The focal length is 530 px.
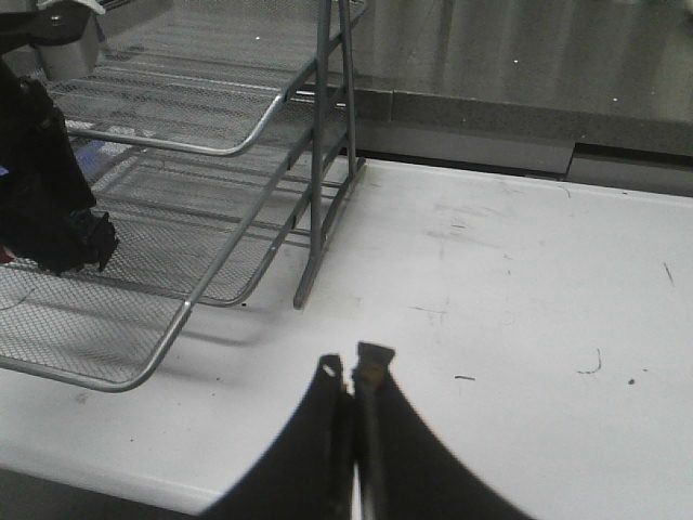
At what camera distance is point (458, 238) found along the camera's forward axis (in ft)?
1.865

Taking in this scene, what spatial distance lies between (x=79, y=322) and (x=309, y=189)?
0.741 ft

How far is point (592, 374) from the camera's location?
424 millimetres

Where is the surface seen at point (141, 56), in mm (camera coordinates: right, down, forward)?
(-198, -187, 528)

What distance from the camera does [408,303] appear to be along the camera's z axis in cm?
48.5

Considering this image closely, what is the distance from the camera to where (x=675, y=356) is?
44.2 centimetres

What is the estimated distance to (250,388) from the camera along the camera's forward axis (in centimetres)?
40.5

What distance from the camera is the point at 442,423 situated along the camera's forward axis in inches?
15.16

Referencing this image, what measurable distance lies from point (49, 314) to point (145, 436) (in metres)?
0.164

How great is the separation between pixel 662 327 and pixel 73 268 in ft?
1.558

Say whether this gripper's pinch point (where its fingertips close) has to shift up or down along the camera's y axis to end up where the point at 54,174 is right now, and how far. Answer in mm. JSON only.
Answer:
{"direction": "up", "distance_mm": 75}

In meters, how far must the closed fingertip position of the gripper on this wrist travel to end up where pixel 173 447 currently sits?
0.293

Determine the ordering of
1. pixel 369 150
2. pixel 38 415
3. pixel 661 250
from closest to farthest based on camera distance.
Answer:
pixel 38 415
pixel 661 250
pixel 369 150

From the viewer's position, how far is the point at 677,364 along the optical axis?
435 millimetres

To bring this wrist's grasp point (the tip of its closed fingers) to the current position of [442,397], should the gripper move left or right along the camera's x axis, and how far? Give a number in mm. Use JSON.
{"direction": "right", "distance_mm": 72}

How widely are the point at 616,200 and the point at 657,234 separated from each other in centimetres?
6.9

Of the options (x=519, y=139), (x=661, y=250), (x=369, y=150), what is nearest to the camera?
(x=661, y=250)

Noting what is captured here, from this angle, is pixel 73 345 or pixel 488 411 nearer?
pixel 488 411

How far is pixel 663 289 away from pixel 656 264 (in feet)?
0.130

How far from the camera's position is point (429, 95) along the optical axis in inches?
24.90

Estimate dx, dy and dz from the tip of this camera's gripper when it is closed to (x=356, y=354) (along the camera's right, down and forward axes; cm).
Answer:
(0.8, 5.5, 31.5)

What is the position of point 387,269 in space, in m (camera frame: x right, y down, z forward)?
(0.043, 0.021, 0.524)

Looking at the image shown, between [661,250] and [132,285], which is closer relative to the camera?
[132,285]

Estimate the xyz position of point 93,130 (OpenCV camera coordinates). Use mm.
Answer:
(-181, -85, 390)

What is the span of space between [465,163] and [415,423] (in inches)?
24.86

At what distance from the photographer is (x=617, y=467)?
360 millimetres
